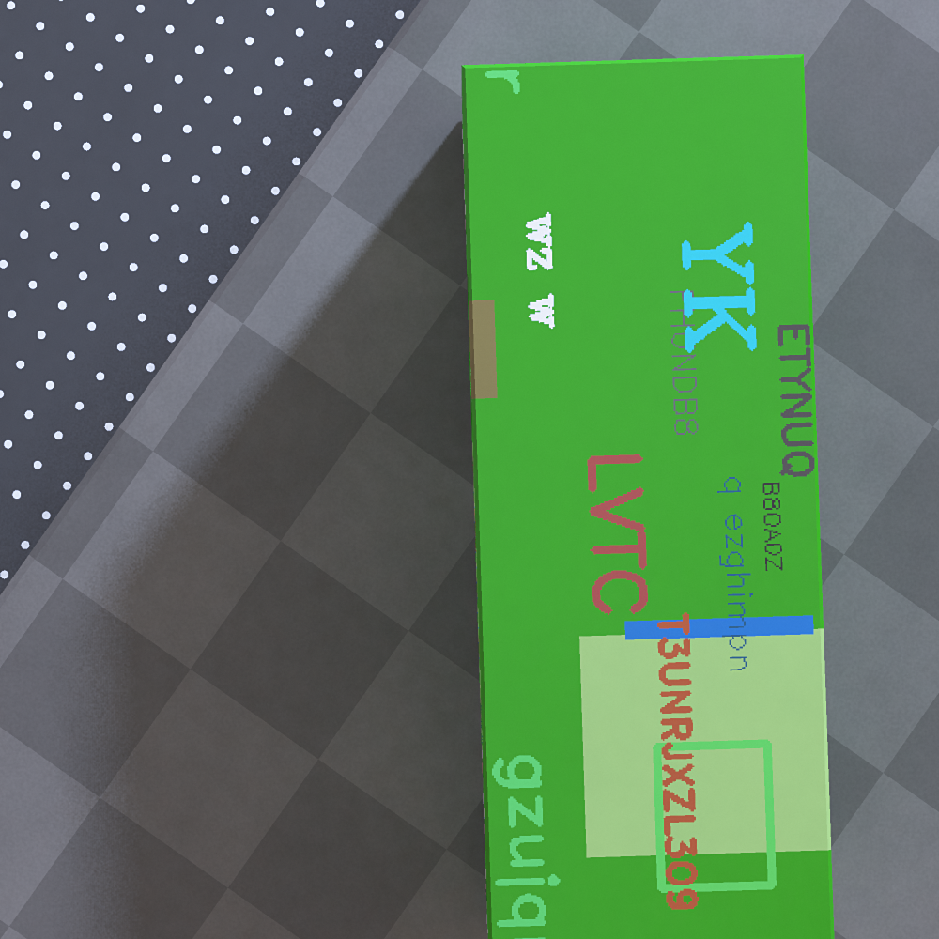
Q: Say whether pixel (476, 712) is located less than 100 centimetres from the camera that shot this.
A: yes
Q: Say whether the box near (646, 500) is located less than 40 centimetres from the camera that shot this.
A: no
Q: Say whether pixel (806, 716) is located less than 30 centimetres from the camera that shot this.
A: no
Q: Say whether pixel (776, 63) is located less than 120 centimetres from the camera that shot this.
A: yes
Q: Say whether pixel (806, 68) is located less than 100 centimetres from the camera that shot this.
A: yes
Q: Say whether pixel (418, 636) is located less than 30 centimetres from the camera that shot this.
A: no
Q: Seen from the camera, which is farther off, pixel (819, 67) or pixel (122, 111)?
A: pixel (122, 111)
